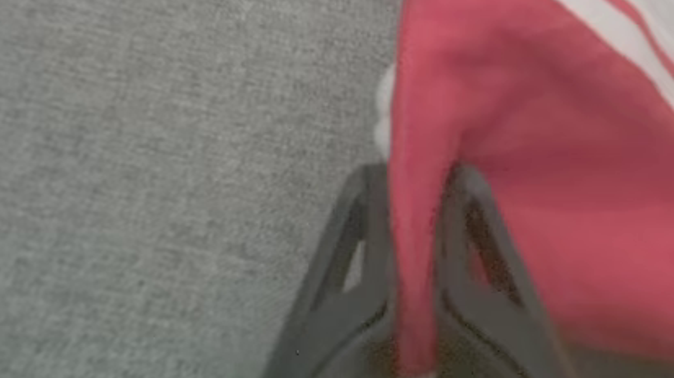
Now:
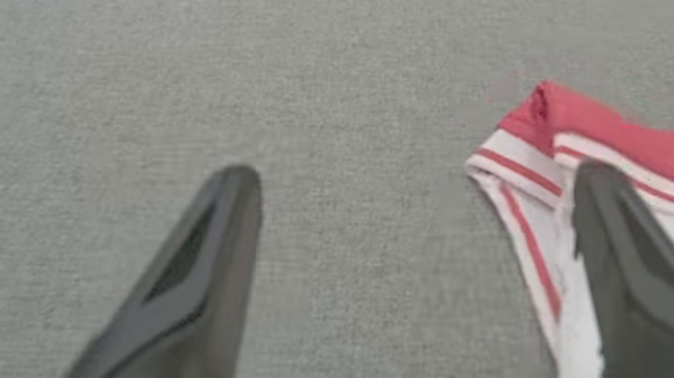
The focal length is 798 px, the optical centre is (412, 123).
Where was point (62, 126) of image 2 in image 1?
out of view
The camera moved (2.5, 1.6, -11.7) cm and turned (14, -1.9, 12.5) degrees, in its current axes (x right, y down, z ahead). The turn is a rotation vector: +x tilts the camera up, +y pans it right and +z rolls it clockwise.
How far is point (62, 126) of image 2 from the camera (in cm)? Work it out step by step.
Match in image 1: out of view, so can't triangulate
Depth ≈ 28.0 cm
